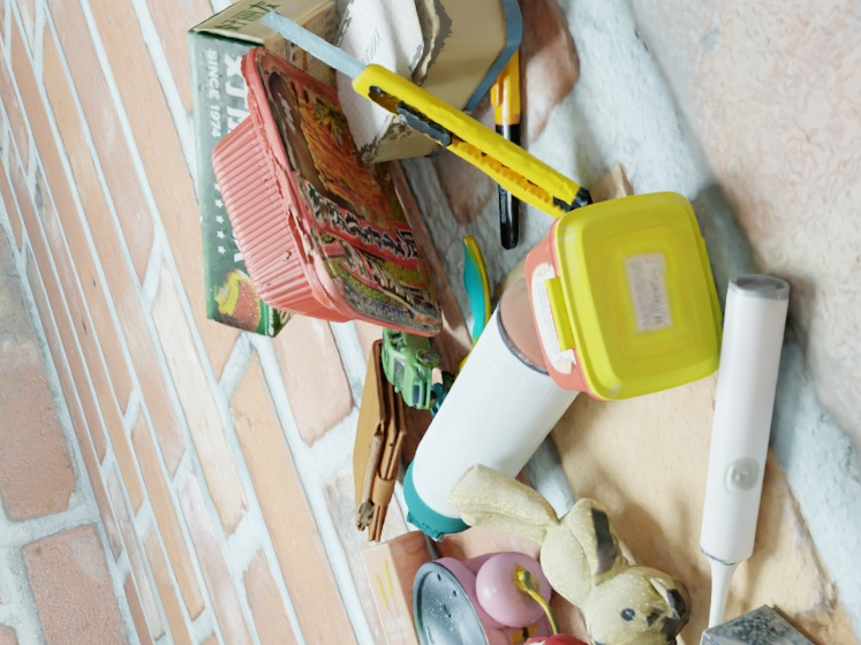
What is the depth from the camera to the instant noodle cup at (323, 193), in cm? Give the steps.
Edges: (252, 47), (360, 321)
Actual size across the view ≈ 19.4 cm
Size in pixels = √((360 - 252)² + (321 - 47)²) = 295 px
Focal length ≈ 1060 px
Distance from the camera = focal length · actual size / size in pixels = 1060 · 19.4 / 295 = 69.7 cm
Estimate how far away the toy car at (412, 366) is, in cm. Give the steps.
Edges: (412, 334), (412, 408)
Actual size across the view ≈ 5.3 cm
Size in pixels = 408 - 334 = 74 px
Distance from the camera = focal length · actual size / size in pixels = 1060 · 5.3 / 74 = 75.9 cm
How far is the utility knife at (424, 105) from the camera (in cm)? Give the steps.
Edges: (267, 12), (574, 208)
Actual size across the view ≈ 19.6 cm
Size in pixels = √((574 - 267)² + (208 - 12)²) = 364 px
Distance from the camera = focal length · actual size / size in pixels = 1060 · 19.6 / 364 = 57.1 cm
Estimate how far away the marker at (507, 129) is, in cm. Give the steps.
Edges: (510, 58), (510, 249)
Actual size across the view ≈ 11.2 cm
Size in pixels = 249 - 58 = 191 px
Distance from the camera = focal length · actual size / size in pixels = 1060 · 11.2 / 191 = 62.2 cm
